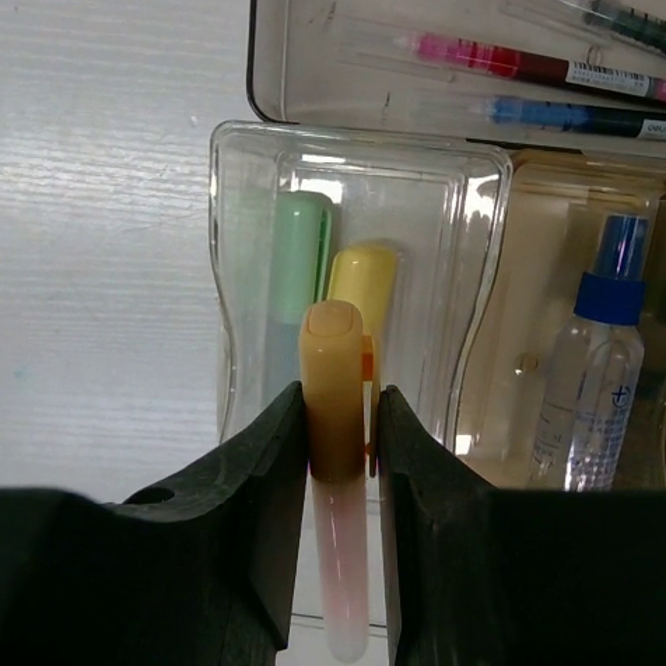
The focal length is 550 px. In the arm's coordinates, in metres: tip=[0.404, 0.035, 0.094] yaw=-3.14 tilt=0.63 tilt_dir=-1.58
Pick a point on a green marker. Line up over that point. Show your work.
Green marker: at (304, 214)
Where the gripper would land: (343, 396)
Offset right in the picture ≈ -0.016 m
Offset up in the picture ≈ 0.045 m
Picture right, in the arm's axes = (cos(yaw), sin(yaw)) = (cos(-3.14), sin(-3.14)) = (-1.000, -0.002)
Picture up, in the arm's axes = (-sin(yaw), cos(yaw)) = (0.002, -1.000)
Move = offset right · picture right + offset up · picture up = -0.016 · (-1.000, -0.002) + 0.045 · (0.002, -1.000) = (0.016, -0.045) m
Goal = tip + move = (0.404, 0.035) + (0.016, -0.045) = (0.420, -0.010) m
Length of the move = √(0.016² + (-0.045)²) = 0.048 m
Lined up already (within 0.02 m)? 0.048 ≥ 0.02, so no
